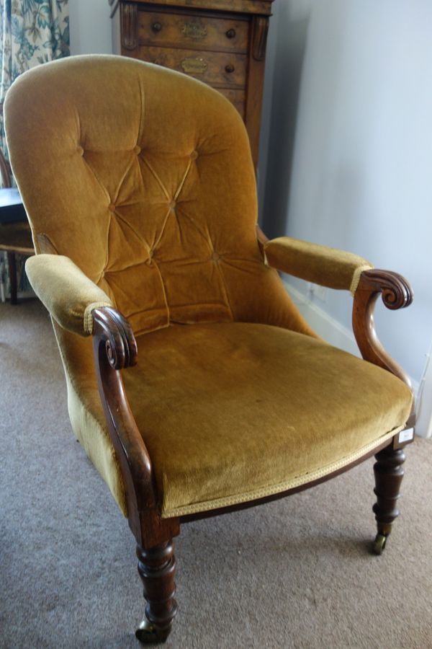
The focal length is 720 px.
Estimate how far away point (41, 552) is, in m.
1.500
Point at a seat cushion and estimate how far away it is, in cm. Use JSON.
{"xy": [253, 411], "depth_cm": 125.4}
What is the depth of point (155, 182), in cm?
166.6
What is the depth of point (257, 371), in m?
1.398
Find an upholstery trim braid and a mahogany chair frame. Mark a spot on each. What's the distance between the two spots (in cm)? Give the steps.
Upholstery trim braid: pixel (279, 486), depth ≈ 122.9 cm
Mahogany chair frame: pixel (141, 464), depth ≈ 113.7 cm
Difference across the image ≈ 23.1 cm
Depth difference = 122.9 - 113.7 = 9.2 cm
Distance = √(difference across the image² + depth difference²) = √(23.1² + 9.2²) = 24.9 cm
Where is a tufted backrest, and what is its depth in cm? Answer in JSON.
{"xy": [143, 190], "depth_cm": 165.3}
